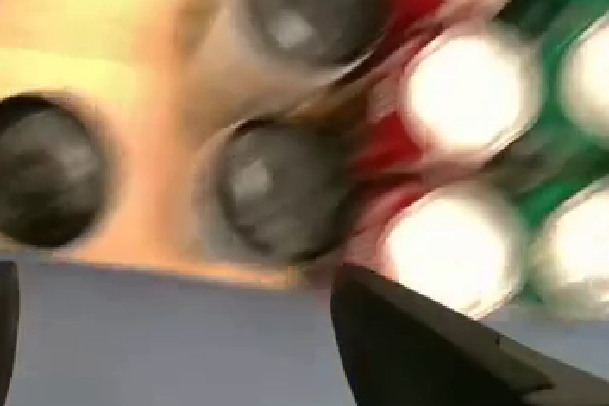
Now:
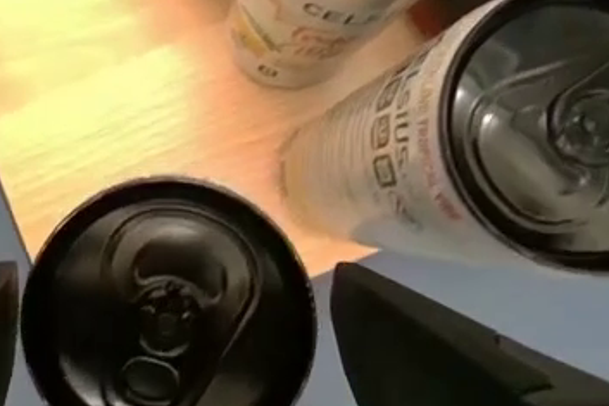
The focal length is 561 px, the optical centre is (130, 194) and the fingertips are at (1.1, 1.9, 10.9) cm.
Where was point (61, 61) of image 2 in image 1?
[65, 35]
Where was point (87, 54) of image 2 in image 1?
[87, 40]
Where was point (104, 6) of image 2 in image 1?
[113, 17]
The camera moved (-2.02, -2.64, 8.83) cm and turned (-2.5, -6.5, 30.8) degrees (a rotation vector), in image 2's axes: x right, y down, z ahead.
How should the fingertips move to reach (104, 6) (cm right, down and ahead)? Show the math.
Match in image 1: (113, 17)
Lens distortion: small
Corrected for the turn = (113, 17) rotated by (2.5, 6.5, -30.8) degrees = (78, 9)
Disparity in x = 78 - 104 = -26 px
Pixels from centre = 78 - 130 = -52 px
Depth = (focal length * move right - pixels from centre * move ahead) / disparity = (561 * (-2.02) - (-52) * 8.83) / (-26) = (-1133.22 - (-459.16)) / (-26) = -674.06 / (-26) = 25.9 cm
Right of the camera = (x - centre x) * depth / focal length = (104 - 130) * 25.9 / 561 = -1.2 cm
Down from the camera = (y - centre y) * depth / focal length = (6 - 194) * 25.9 / 561 = -8.7 cm
Offset = (right, down, depth) - fingertips = (-1.2, -8.7, 25.9) - (1.1, 1.9, 10.9) = (-2.3, -10.6, 15.0) cm
Between the fingers? no
